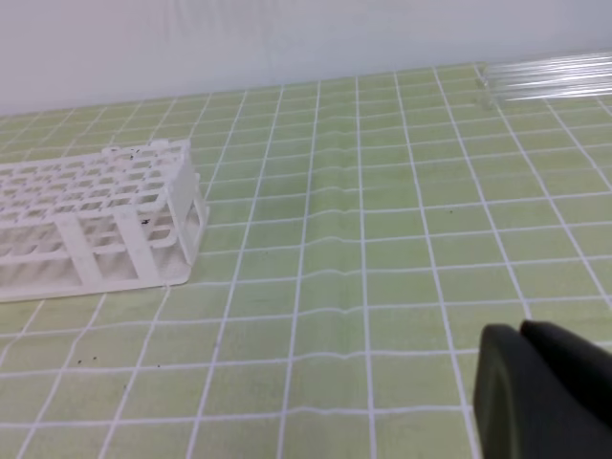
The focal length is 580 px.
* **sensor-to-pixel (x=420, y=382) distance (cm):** 31.4
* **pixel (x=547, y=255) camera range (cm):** 38.7
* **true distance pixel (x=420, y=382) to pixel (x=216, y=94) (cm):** 54.7
